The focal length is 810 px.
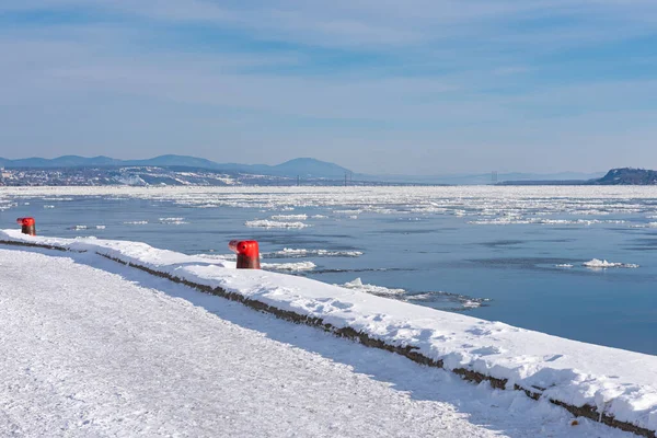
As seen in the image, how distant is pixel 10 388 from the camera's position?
6.90 m

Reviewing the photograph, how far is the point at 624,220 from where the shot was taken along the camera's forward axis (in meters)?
40.8

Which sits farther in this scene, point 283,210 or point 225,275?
point 283,210

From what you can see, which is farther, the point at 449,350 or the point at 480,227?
the point at 480,227

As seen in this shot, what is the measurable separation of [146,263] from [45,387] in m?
9.10

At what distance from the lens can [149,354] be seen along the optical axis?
828 centimetres

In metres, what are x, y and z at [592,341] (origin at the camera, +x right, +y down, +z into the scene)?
(3.62, 1.67, 11.13)

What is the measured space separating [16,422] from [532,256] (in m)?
18.4

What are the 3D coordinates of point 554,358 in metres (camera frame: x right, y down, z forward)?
(2.04, 1.26, 7.35)

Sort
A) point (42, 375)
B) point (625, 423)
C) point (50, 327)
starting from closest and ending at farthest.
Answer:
1. point (625, 423)
2. point (42, 375)
3. point (50, 327)

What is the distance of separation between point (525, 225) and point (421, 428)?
32.4 metres

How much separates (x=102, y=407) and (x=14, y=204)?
225ft

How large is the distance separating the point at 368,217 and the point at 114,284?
3170cm

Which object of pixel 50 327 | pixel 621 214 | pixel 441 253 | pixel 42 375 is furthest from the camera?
pixel 621 214

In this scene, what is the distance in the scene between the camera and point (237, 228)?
35.3 metres

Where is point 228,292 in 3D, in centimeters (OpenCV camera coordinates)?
(-148, 110, 1205)

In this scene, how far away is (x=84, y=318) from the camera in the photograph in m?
10.5

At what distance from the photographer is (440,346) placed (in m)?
7.94

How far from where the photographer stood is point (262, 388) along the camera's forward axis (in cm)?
693

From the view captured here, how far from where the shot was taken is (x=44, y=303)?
38.6ft

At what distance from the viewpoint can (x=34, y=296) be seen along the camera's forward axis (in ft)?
41.2

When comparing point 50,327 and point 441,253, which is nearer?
point 50,327

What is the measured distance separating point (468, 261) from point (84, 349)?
14467 mm
